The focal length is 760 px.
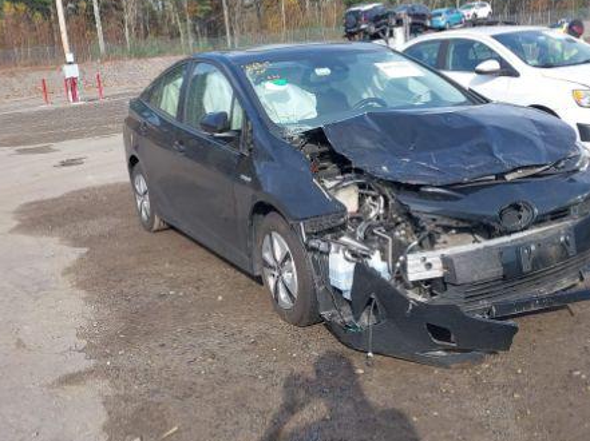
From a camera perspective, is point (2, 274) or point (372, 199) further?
point (2, 274)

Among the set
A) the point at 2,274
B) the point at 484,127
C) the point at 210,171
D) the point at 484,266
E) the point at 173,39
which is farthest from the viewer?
the point at 173,39

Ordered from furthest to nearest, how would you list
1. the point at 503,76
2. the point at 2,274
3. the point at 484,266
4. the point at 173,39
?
the point at 173,39, the point at 503,76, the point at 2,274, the point at 484,266

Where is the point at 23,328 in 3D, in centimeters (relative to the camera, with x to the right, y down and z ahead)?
(-190, 75, 534)

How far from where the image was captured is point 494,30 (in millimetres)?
9569

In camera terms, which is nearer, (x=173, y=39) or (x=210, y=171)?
(x=210, y=171)

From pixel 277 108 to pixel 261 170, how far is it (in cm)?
62

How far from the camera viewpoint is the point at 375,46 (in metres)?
6.34

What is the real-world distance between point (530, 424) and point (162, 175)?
4005 millimetres

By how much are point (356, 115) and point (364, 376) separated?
73.9 inches

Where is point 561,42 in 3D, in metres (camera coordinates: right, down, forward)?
(3.28, -2.20, 9.35)

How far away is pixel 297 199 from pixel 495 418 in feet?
5.40

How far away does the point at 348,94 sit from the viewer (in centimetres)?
553

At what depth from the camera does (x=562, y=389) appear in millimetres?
3849

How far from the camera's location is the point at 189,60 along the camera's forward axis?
6.43 meters

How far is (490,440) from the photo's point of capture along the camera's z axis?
3472mm

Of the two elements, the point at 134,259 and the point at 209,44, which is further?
the point at 209,44

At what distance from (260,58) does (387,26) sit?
1290 cm

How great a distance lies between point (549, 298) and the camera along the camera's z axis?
408 centimetres

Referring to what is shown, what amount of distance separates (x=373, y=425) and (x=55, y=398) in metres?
1.80

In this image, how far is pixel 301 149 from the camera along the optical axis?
4747mm

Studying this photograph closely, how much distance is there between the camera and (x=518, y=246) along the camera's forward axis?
4009 mm

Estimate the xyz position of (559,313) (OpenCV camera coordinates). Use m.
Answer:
(1.65, 0.58, 4.74)
